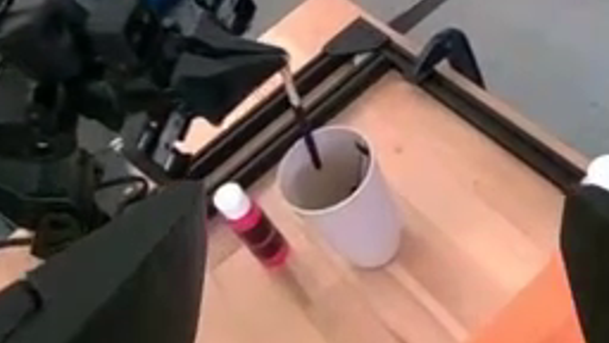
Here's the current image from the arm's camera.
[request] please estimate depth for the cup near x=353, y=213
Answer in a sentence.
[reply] Looking through the camera, the cup near x=353, y=213 is about 62 centimeters away.
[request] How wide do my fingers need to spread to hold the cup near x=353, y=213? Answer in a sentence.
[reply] Width-wise, the cup near x=353, y=213 comes in at 8 centimeters.
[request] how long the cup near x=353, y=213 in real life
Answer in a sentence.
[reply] Taking its longest dimension, the cup near x=353, y=213 measures about 13 centimeters.
